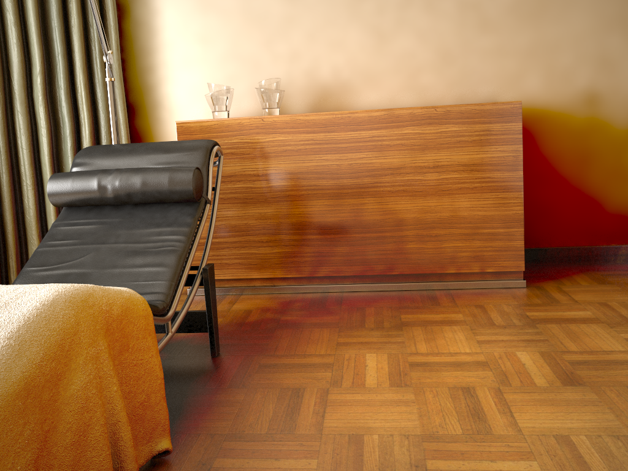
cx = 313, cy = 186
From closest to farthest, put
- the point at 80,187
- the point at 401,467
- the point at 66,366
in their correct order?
the point at 66,366 → the point at 401,467 → the point at 80,187

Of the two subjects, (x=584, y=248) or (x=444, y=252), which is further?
(x=584, y=248)

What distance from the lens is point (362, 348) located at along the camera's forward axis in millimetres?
2003

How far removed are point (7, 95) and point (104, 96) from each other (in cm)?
45

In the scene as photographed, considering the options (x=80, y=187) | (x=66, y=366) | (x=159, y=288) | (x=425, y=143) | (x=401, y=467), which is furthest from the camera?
(x=425, y=143)

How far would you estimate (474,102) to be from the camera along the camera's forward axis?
9.76 ft

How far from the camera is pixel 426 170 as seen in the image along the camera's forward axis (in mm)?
2603

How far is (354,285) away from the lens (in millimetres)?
2708

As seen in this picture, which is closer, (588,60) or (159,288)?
(159,288)

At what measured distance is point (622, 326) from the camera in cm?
207

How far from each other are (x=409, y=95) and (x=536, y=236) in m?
1.06

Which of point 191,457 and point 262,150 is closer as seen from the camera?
point 191,457

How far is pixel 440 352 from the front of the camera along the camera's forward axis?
6.32ft

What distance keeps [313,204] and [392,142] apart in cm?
49

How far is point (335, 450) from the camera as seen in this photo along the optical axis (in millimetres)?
1368

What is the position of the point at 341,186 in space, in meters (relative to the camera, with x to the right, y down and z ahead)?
(0.14, 0.00, 2.65)

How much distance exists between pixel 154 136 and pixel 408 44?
155 centimetres

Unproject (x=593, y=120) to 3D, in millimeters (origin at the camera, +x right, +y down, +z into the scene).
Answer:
(1508, -358, 2924)

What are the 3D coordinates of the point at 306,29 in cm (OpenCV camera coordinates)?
(-4, -88, 303)

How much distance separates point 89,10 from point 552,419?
108 inches

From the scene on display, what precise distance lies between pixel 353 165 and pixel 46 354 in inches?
72.4

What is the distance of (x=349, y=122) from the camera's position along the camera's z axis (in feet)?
8.59

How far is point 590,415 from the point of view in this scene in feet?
4.80
